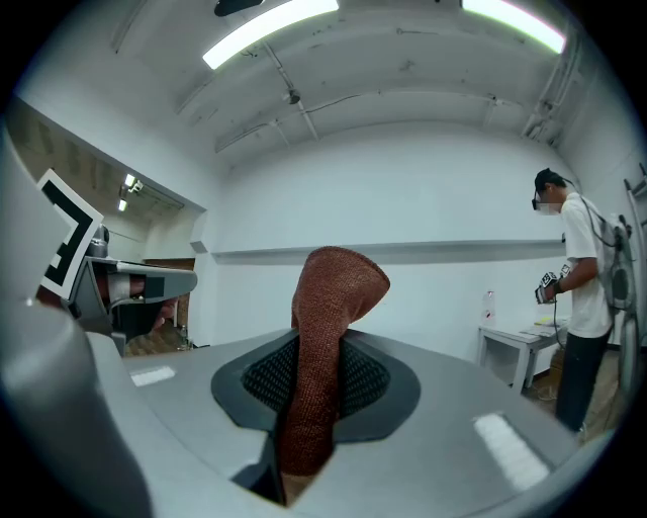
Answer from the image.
Give me the depth of the spot at pixel (380, 188). Tell me briefly. I'd say 126cm.
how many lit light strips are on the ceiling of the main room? two
What distance separates the spot at pixel (377, 229) from the spot at (340, 289)? Tell me briefly. Straight line: 119cm.
What distance is the spot at pixel (259, 144) from the camera at? Tell me briefly. The depth is 185cm.
Tell me the distance from the camera to the spot at (340, 289). Tell me briefly. Looks like 10cm.
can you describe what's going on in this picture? it's a fisheye view of a plain white room, with a grey gripper in the foreground and a reddish-brown textured object standing up between its dark pads. on the right, someone in a white shirt, cap and mask stands by a small table, wearing gear on their hand and back. an opening on the left leads to another area.
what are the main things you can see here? a reddish-brown textured object, a grey gripper, a person, a white table, a clear bottle, a black and white marker and ceiling lights
